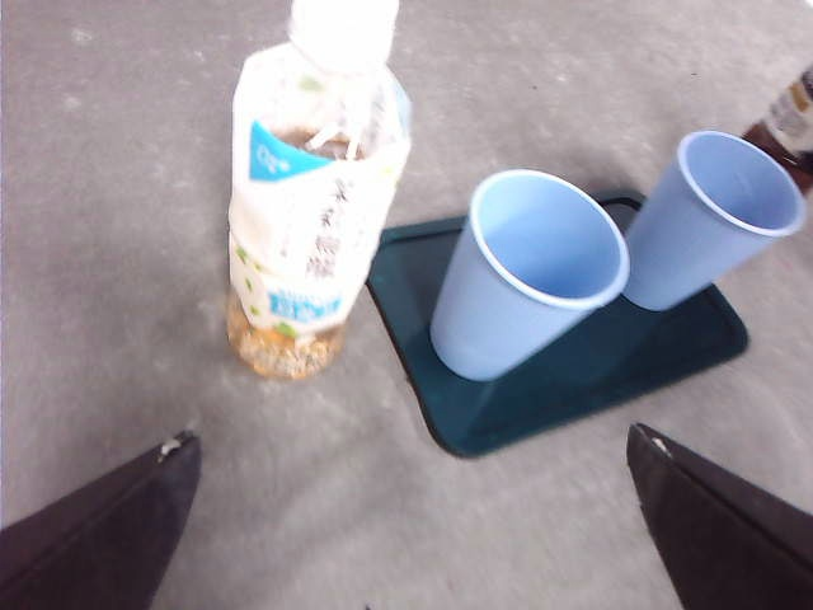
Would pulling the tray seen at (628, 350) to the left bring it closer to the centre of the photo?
yes

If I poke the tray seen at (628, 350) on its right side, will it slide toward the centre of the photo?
yes

